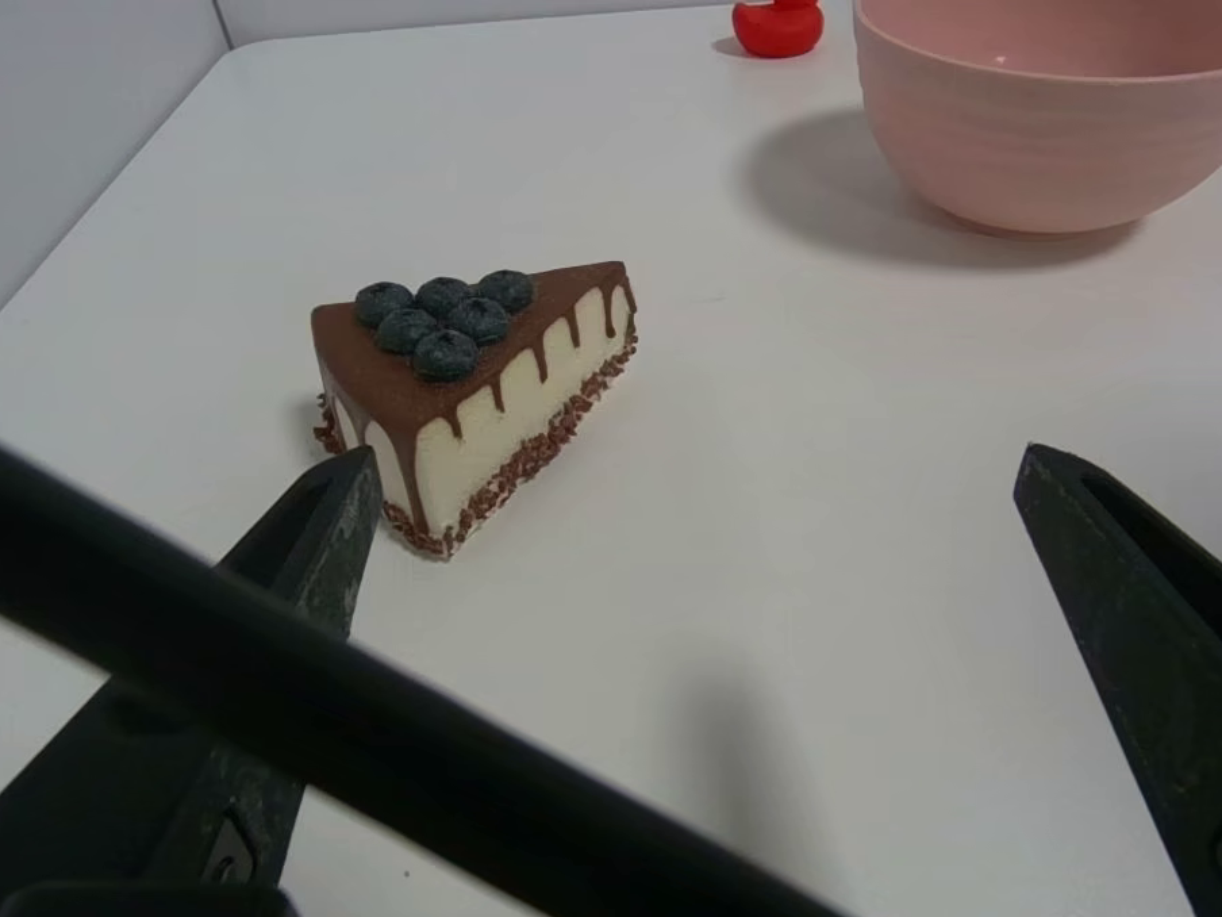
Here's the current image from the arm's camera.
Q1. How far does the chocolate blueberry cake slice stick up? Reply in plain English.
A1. The chocolate blueberry cake slice rises 5.0 centimeters from the table.

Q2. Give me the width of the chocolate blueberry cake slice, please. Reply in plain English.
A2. A gripper closing on the chocolate blueberry cake slice needs an opening of about 8.1 centimeters.

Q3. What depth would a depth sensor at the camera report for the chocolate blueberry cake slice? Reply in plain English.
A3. The photo places the chocolate blueberry cake slice at a depth of 21.6 centimeters.

